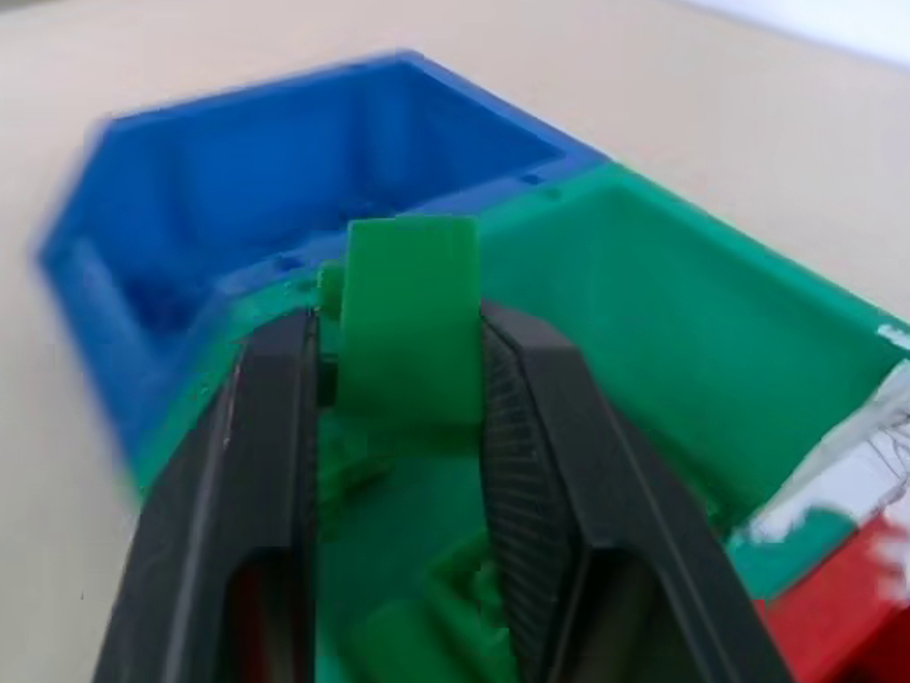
Q1. The small green block width (cm)? Round it. Digits only.
A1. 2

Q2. How long is the small green block, measured along its longest visible side (cm)? Round it. Digits only.
A2. 3

Q3. Depth of the small green block from the viewer (cm)? Round it. Digits only.
A3. 9

